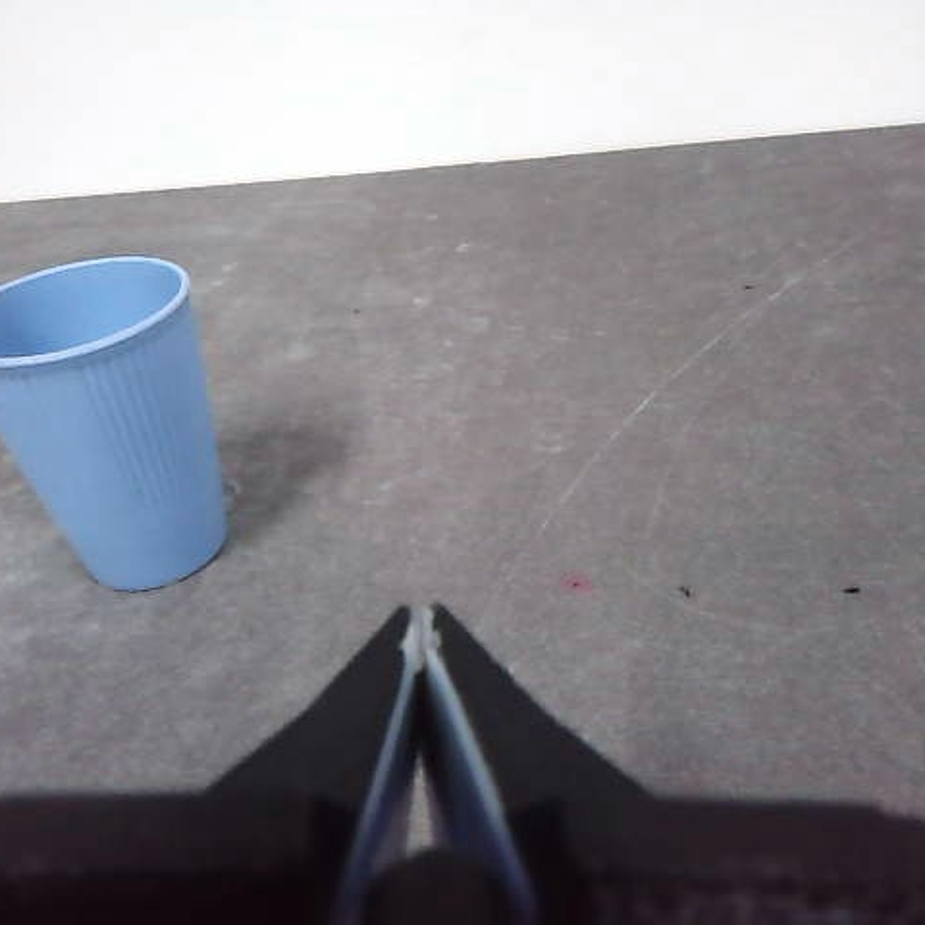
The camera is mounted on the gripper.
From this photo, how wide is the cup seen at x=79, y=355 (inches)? It measures about 2.6 inches.
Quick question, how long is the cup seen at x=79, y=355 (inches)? About 4.6 inches, I think.
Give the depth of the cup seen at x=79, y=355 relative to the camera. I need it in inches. Approximately 9.8 inches.
